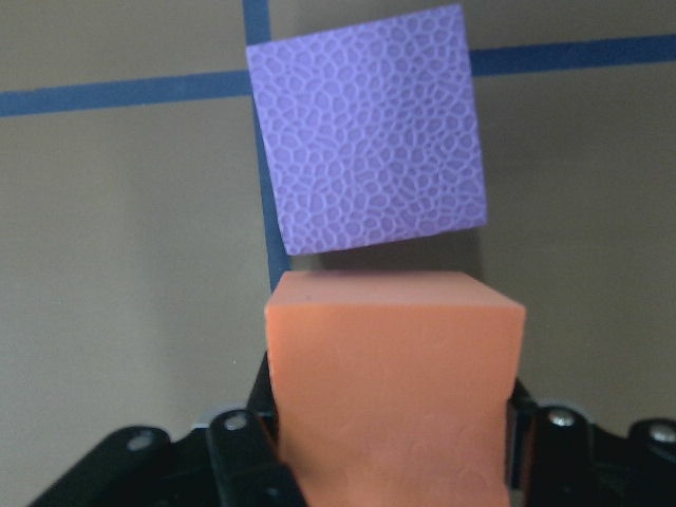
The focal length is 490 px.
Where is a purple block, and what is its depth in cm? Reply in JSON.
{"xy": [364, 106], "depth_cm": 12.6}
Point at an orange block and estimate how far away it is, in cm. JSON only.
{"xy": [393, 364], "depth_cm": 11.8}
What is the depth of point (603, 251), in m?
0.203
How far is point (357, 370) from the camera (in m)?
0.118
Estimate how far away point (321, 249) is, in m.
0.134
